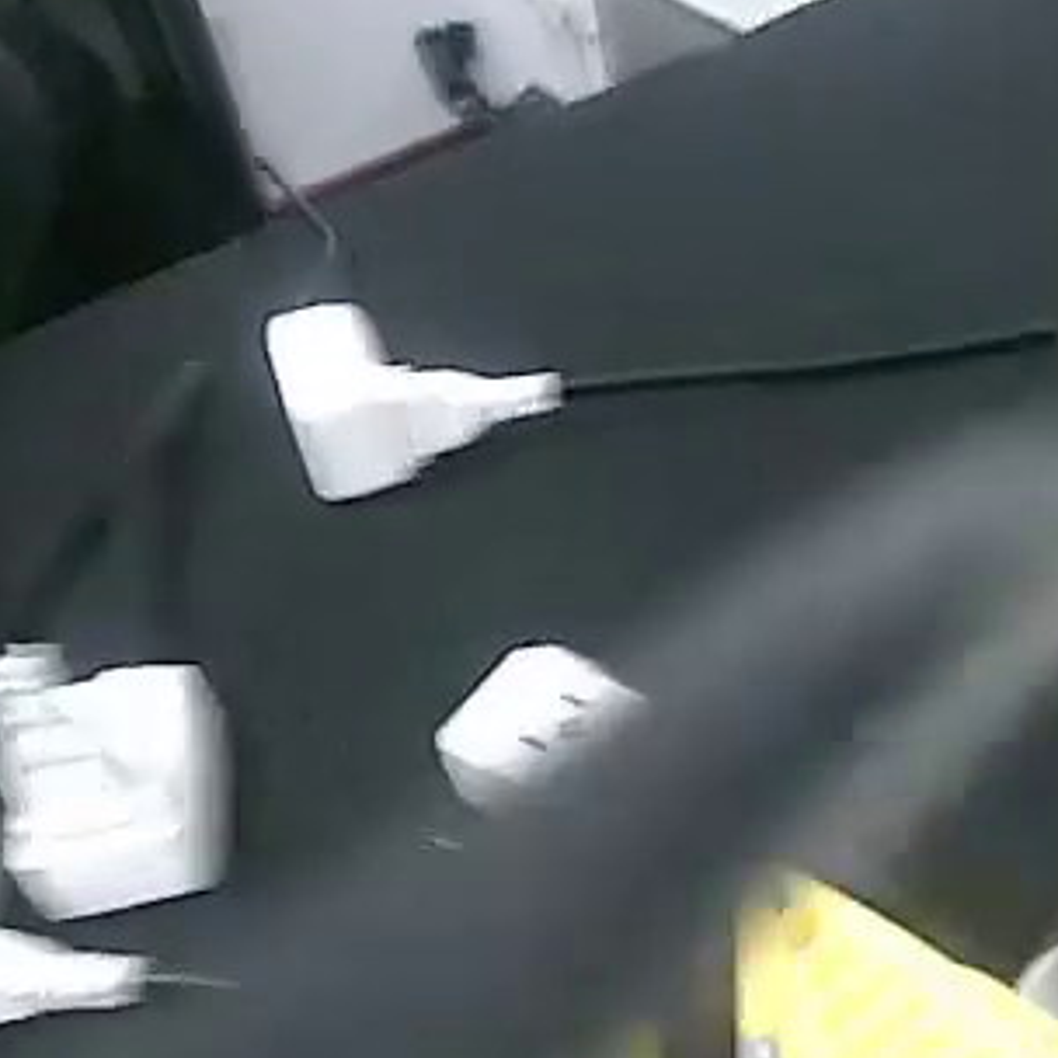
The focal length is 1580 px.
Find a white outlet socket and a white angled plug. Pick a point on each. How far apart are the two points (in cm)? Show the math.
White outlet socket: at (562, 12), depth ≈ 147.1 cm
White angled plug: at (523, 718), depth ≈ 30.8 cm
Gap in the image plane ≈ 59.1 cm
Depth gap = 147.1 − 30.8 = 116.3 cm
Straight-line distance = √(gap in the image plane² + depth gap²) = √(59.1² + 116.3²) = 130.5 cm
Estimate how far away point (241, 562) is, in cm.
37.3
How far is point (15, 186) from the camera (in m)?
0.462
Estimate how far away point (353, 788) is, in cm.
32.2
